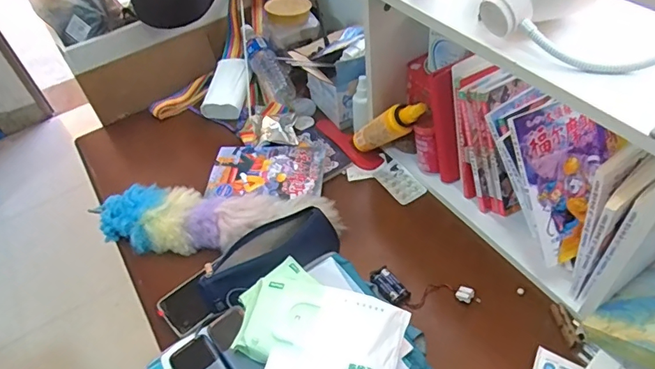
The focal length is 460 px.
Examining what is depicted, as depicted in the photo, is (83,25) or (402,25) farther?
(83,25)

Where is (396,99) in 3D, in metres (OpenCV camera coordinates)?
(0.126, -0.156, 0.856)

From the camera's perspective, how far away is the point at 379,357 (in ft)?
1.726

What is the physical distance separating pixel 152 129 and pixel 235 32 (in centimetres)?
28.2

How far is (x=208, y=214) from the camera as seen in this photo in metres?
0.763

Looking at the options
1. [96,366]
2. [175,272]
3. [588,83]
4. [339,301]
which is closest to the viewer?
[588,83]

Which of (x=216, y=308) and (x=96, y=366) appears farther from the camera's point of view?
(x=96, y=366)

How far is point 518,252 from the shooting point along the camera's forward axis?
70.0 cm

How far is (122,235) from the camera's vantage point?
79.9 centimetres

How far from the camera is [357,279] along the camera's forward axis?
689 mm

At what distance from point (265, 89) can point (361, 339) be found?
65.9 centimetres

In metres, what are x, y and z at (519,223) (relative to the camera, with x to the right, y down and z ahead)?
(0.302, 0.061, 0.729)

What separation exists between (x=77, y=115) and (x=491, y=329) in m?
2.323

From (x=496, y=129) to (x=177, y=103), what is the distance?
690 millimetres

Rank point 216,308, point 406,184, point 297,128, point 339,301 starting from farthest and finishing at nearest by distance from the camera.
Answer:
1. point 297,128
2. point 406,184
3. point 216,308
4. point 339,301

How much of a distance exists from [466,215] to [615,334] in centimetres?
27.6

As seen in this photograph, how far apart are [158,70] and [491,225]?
2.499 ft

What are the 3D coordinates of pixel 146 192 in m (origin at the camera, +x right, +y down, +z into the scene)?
(-0.320, 0.014, 0.821)

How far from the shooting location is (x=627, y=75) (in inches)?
19.19

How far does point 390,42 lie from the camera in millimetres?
775

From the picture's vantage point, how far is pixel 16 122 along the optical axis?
93.06 inches

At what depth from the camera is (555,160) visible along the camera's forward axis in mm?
613

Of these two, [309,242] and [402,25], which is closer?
[309,242]
